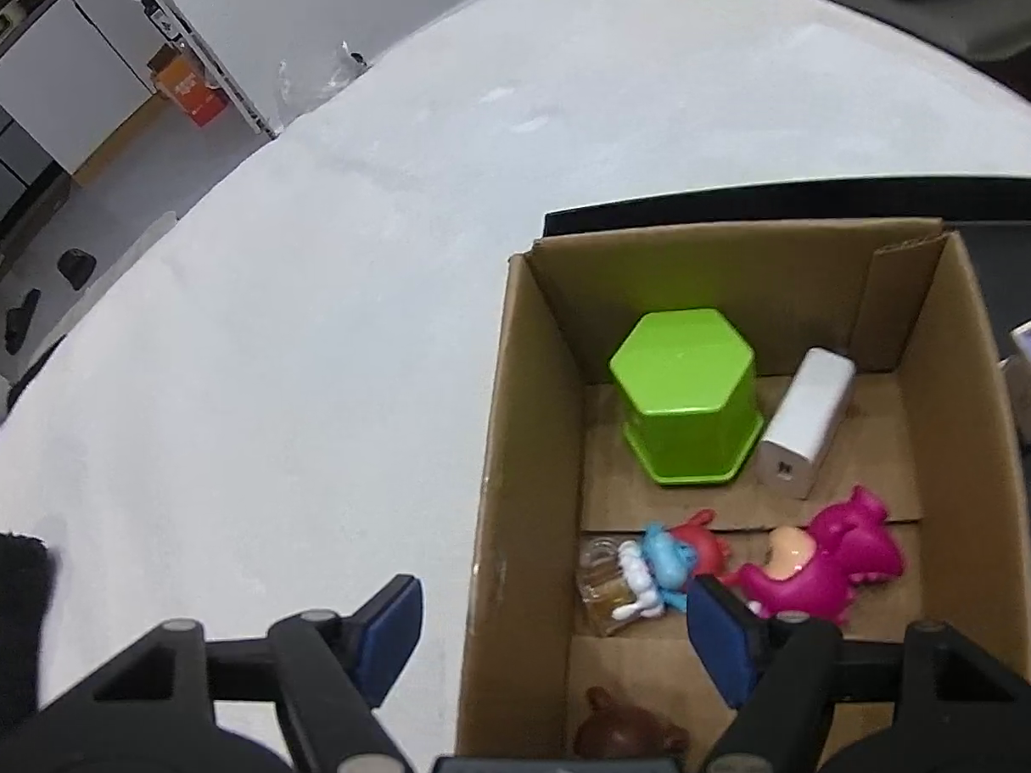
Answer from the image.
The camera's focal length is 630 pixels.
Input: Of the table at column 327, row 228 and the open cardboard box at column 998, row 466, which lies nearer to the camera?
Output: The open cardboard box.
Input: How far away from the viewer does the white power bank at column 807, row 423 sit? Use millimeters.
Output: That's 207 mm.
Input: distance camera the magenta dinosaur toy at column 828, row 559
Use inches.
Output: The depth is 7.8 in.
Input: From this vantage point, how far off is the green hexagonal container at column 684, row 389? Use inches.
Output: About 8.1 in from the camera.
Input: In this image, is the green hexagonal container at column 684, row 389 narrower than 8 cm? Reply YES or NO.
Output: YES
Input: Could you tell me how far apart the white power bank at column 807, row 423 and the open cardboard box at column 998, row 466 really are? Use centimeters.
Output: I get 7.3 cm.
